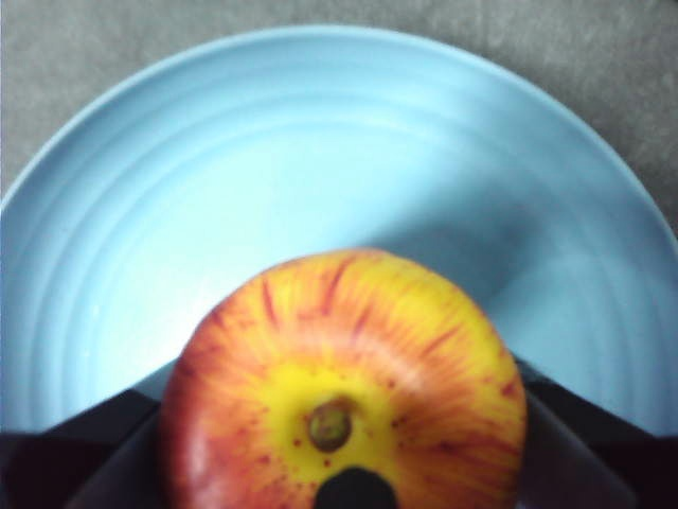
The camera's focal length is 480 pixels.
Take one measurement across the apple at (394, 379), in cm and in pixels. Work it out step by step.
True size ≈ 6.6 cm
Endpoints: (170, 379), (520, 379)
Size in pixels = 520 - 170 = 350 px
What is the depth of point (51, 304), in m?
0.14
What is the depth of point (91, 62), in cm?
15.2
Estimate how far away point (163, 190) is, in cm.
14.3
